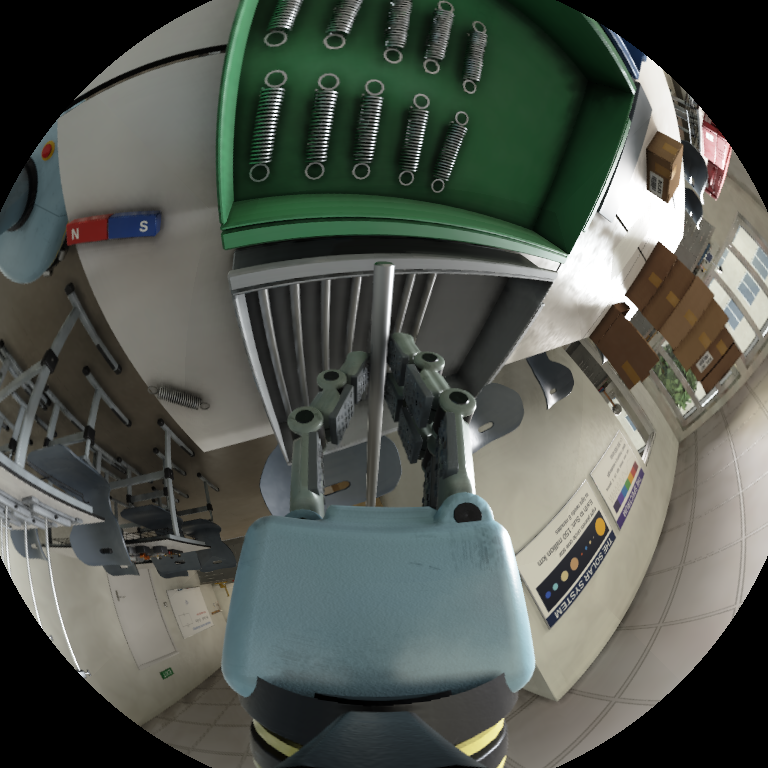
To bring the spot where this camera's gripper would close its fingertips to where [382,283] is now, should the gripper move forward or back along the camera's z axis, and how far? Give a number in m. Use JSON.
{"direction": "back", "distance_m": 0.032}

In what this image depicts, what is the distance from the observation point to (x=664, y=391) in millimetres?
2331

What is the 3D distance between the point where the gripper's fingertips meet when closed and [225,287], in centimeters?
16.9

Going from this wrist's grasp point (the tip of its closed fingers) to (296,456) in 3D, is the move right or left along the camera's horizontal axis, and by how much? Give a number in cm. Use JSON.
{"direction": "left", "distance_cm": 2.9}

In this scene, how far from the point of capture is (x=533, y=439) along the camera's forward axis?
1581 millimetres

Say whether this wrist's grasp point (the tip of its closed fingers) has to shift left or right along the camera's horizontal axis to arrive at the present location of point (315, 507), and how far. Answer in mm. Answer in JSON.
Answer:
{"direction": "left", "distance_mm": 19}

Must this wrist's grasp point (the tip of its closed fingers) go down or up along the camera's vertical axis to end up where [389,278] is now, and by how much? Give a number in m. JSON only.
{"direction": "up", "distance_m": 0.044}

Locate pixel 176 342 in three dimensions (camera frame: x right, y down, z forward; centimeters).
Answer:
(-21.5, -4.3, 19.9)

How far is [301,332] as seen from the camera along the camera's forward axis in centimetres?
26.2

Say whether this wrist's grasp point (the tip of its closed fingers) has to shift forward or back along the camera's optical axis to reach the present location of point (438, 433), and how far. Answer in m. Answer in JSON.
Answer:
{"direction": "back", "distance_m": 0.052}

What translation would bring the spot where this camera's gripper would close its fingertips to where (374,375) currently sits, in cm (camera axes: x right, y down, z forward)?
(-0.2, 0.2, 0.1)

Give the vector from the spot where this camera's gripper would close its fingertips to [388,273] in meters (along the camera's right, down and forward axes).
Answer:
(0.006, -0.045, -0.034)

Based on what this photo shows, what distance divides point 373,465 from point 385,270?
14.9 centimetres

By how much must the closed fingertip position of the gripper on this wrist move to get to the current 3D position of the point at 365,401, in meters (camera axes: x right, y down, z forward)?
(-0.029, 0.037, 0.301)

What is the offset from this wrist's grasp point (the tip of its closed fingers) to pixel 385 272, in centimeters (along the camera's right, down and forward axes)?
(0.4, -4.6, -3.5)

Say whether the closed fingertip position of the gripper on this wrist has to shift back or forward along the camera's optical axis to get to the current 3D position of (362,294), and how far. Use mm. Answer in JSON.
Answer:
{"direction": "forward", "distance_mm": 122}

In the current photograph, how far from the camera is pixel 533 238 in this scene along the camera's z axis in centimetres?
22.5

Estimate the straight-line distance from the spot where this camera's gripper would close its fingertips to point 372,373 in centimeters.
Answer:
0.3
